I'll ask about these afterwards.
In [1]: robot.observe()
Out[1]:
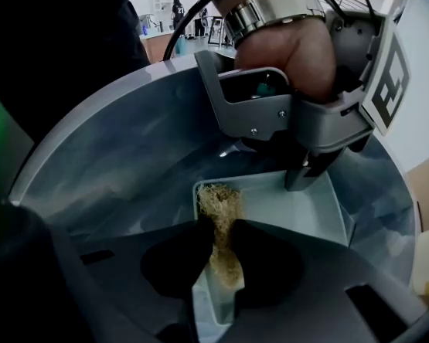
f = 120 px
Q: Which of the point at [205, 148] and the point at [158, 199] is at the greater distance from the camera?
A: The point at [205, 148]
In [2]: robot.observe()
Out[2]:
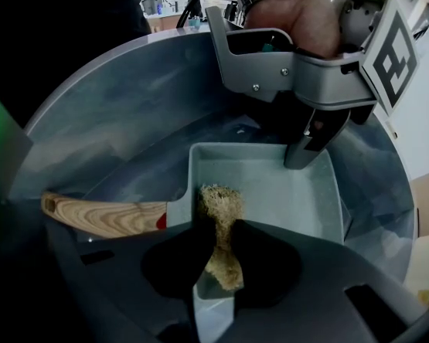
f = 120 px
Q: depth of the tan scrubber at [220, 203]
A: 10.7 cm
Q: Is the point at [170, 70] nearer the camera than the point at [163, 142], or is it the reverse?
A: The point at [170, 70]
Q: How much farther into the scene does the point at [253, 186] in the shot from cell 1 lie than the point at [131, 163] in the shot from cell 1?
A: 5.0 cm
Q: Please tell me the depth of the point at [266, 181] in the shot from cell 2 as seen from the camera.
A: 15.1 cm
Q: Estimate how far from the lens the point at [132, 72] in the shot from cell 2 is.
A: 6.7 cm
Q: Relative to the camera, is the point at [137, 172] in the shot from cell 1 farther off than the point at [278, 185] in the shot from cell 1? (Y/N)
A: N
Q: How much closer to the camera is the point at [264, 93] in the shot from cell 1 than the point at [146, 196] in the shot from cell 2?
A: 6.7 cm
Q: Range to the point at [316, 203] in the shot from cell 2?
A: 14.0 cm
